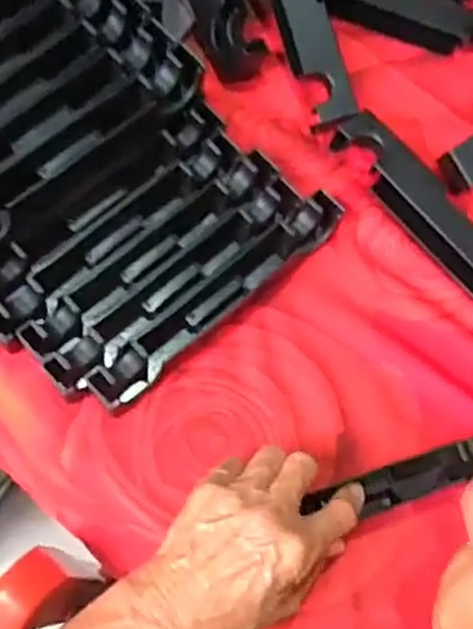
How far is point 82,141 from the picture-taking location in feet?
1.456

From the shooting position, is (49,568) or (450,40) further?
(450,40)

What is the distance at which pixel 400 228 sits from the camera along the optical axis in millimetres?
503

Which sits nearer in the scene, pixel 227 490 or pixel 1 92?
pixel 227 490

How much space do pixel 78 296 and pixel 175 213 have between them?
87mm

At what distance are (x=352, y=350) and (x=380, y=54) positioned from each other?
23.5 centimetres

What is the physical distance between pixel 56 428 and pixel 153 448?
60mm

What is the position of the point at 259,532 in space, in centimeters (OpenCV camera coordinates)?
(1.1, 10.8, 35.0)

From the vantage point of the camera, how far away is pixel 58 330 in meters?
0.436

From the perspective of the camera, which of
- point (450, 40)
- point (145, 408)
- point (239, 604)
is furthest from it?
point (450, 40)

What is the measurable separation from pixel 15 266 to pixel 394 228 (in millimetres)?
249

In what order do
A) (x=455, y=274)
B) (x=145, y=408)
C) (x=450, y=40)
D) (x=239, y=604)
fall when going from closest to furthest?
(x=239, y=604), (x=145, y=408), (x=455, y=274), (x=450, y=40)

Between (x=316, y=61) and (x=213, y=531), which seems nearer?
(x=213, y=531)

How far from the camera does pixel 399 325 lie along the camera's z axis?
1.584 feet

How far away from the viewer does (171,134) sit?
0.495m

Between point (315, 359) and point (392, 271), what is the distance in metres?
0.081

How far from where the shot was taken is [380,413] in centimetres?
45.8

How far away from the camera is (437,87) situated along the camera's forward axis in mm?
563

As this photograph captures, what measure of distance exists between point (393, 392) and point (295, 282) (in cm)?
9.5

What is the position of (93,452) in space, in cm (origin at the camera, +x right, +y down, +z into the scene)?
(-8.6, 8.3, 42.5)

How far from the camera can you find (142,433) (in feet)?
1.414

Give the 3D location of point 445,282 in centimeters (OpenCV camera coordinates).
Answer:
(13.7, -2.0, 49.3)

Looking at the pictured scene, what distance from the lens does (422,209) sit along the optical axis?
1.636 ft
